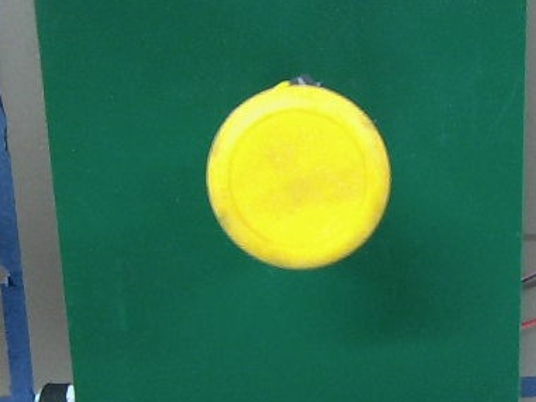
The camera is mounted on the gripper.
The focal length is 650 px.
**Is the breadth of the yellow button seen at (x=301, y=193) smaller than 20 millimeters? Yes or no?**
No.

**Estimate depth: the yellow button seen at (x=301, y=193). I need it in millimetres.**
159 millimeters.

